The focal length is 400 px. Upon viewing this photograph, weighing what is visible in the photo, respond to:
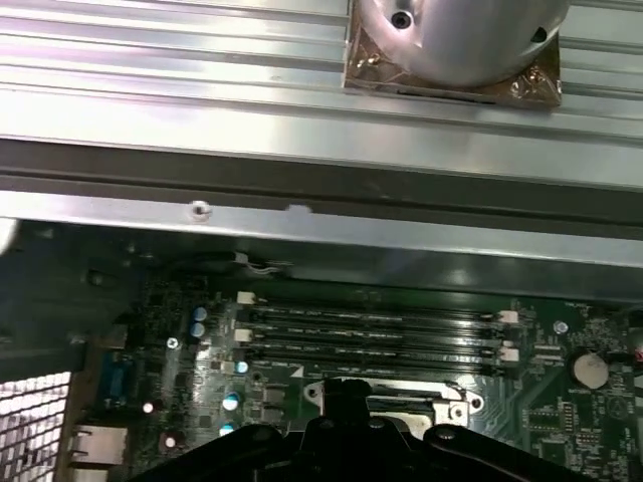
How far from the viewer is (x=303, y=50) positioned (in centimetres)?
29.9

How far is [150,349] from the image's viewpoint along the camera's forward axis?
8.96 inches

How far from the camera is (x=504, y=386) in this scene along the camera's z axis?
0.756ft

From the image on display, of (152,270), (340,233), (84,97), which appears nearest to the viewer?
(340,233)

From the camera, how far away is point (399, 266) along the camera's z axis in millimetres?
189

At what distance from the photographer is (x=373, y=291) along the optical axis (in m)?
0.238

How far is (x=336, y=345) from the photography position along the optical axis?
9.08 inches

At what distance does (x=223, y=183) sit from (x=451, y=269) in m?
0.126

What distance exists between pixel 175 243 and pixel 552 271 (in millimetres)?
163

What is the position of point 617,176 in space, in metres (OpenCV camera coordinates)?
(0.217, -0.050, 0.287)

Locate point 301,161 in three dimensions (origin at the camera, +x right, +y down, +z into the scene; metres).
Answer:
(-0.012, -0.060, 0.284)

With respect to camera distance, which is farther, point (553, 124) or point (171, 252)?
point (553, 124)

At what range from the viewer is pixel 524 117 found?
0.294 meters

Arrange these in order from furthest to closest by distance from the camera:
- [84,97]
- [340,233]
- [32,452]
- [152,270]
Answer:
[84,97] > [152,270] > [32,452] > [340,233]

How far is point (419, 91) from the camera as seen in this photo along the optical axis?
290 mm

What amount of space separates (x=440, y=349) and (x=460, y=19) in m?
0.200

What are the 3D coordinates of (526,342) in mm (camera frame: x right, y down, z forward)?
(124, 58, 236)

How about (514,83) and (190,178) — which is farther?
(514,83)

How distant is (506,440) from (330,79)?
0.865ft

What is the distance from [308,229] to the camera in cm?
9.2

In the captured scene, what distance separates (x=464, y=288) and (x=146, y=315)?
7.28 inches

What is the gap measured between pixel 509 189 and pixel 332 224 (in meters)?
0.044

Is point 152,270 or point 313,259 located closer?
point 313,259
